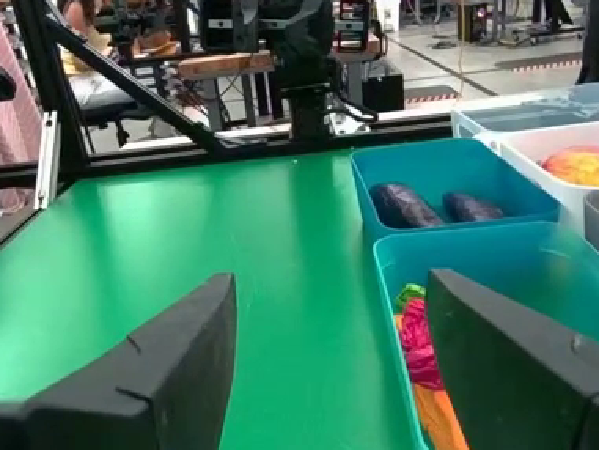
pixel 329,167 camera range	67cm
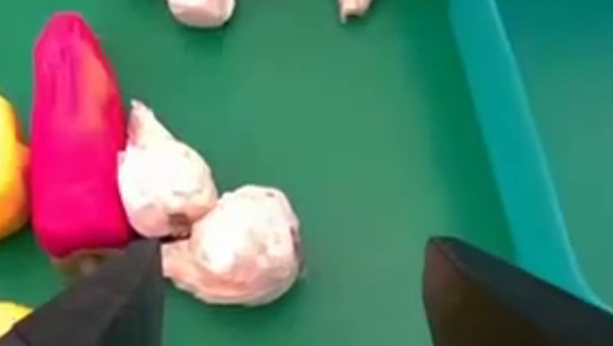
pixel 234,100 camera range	31cm
